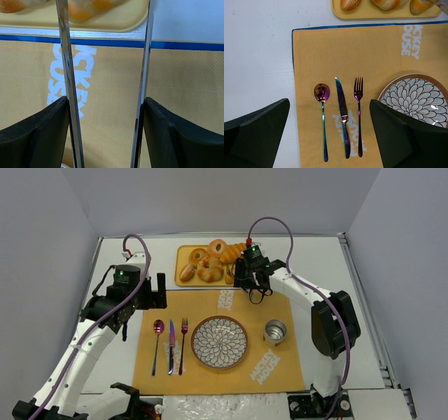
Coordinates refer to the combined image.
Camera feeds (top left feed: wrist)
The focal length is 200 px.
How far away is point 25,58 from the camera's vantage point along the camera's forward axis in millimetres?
245

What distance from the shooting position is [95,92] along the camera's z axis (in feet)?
0.783

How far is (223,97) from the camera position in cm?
21.3

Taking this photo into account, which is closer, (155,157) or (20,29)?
(155,157)

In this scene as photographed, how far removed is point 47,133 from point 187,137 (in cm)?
6.4

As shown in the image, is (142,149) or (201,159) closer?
(201,159)

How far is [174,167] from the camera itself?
0.253 feet

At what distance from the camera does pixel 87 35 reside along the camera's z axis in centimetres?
22.4

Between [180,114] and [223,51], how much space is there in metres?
0.082

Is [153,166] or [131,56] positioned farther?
[131,56]

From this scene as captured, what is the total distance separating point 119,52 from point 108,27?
0.101ft

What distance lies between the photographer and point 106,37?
0.724 ft

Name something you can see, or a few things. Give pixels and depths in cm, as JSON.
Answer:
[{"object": "yellow tray", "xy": [112, 22], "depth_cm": 21.4}]

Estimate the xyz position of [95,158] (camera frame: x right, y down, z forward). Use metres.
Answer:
(-0.022, 0.098, 0.262)

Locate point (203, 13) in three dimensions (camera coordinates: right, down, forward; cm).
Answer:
(9.4, -7.2, 19.7)

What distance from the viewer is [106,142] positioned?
0.829ft

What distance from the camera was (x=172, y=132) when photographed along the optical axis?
8.1 centimetres
